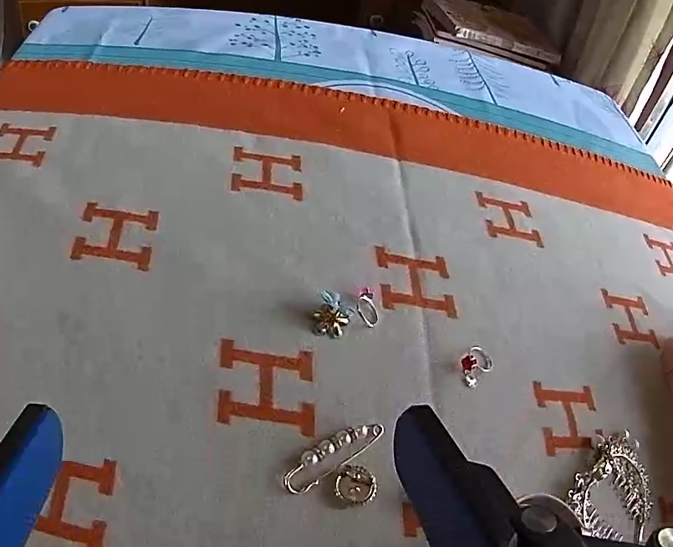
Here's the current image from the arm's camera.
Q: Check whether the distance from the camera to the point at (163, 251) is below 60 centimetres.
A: Yes
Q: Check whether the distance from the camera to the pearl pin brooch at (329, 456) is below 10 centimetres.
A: No
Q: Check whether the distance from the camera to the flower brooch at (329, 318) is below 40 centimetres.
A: Yes
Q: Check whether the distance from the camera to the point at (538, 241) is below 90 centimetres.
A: Yes
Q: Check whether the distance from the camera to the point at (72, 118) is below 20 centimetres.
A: No
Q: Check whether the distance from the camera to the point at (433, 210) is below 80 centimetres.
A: Yes
